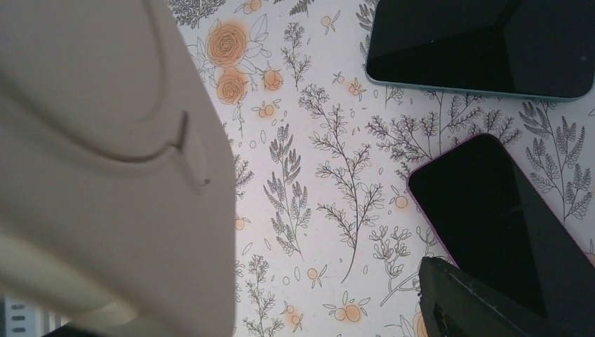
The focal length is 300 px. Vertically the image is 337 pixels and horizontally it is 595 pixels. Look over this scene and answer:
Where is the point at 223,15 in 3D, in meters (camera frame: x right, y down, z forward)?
(-0.069, -0.141, 0.273)

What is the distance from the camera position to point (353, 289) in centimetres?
23.2

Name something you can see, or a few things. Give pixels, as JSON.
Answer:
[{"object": "case", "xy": [104, 161]}]

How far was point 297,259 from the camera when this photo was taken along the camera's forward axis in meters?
0.244

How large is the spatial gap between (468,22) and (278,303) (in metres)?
0.259

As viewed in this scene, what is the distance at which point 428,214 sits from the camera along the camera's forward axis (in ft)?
0.709

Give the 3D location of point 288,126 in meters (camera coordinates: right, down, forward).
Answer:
(-0.009, -0.038, 0.252)

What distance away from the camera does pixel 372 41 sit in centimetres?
23.2

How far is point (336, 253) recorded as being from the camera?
9.31 inches

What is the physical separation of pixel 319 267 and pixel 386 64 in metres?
0.166

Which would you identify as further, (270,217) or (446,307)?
(270,217)

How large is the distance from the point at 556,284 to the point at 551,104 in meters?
0.121

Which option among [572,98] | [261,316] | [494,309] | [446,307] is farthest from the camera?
[261,316]

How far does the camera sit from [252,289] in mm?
252

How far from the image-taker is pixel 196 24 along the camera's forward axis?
0.279 metres

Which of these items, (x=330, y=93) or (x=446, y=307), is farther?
(x=330, y=93)

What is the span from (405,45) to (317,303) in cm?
21.0

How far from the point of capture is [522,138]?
0.690 ft
